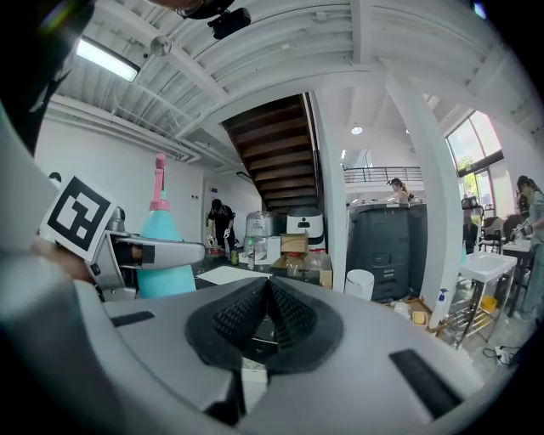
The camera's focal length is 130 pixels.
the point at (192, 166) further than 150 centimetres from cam Yes
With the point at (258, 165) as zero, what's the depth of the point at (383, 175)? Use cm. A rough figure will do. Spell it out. Two hundred eighty centimetres
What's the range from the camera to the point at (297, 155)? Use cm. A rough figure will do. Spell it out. Two hundred one centimetres
